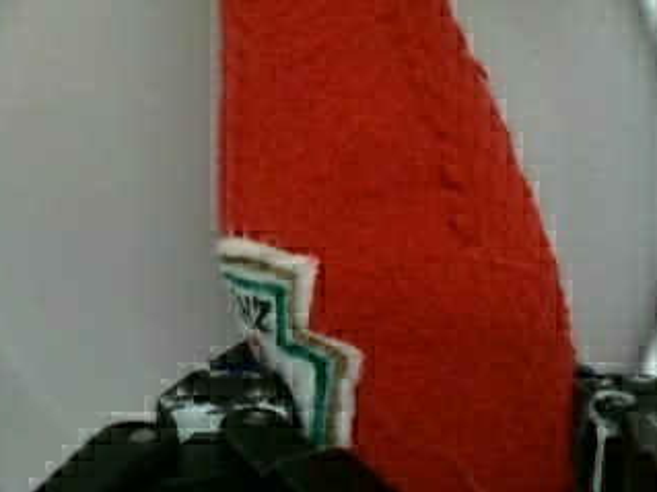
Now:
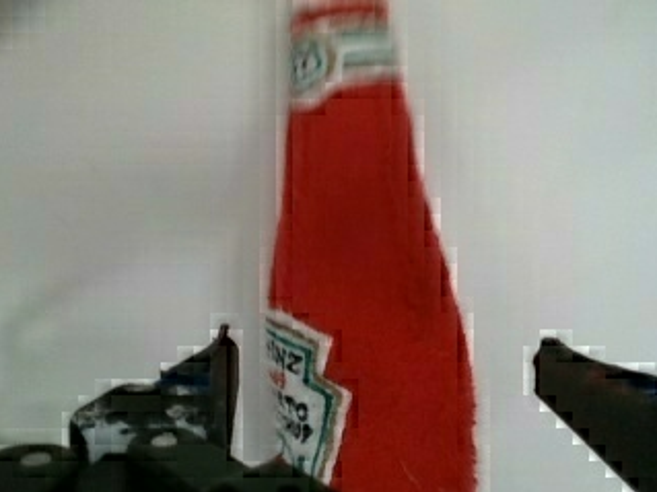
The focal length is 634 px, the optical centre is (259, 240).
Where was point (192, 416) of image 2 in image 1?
on the gripper
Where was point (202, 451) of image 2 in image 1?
on the gripper
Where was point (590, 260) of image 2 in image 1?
out of view
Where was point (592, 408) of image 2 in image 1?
on the gripper
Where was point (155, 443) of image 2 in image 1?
on the gripper
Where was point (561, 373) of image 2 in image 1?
moved
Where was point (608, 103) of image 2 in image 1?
out of view
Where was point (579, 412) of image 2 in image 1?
on the gripper
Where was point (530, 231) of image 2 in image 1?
out of view
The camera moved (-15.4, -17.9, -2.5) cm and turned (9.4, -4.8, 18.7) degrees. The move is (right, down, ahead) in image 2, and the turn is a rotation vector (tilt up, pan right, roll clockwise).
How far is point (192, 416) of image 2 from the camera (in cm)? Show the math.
Match in image 1: it moves with the camera, so can't triangulate
Estimated depth ≈ 11.2 cm
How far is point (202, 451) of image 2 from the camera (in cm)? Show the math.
Match in image 1: it moves with the camera, so can't triangulate
Estimated depth ≈ 9.8 cm
